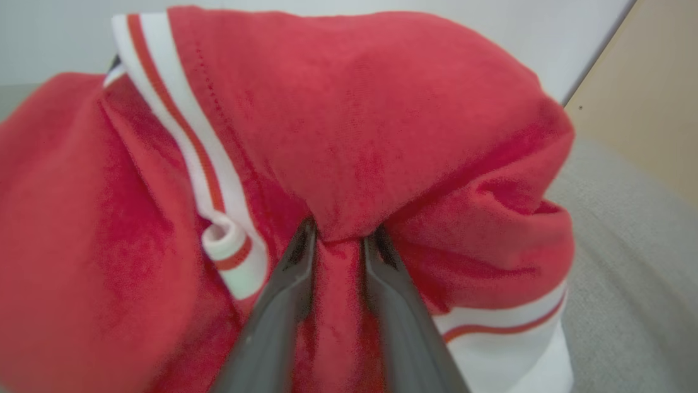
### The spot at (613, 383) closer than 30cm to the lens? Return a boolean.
true

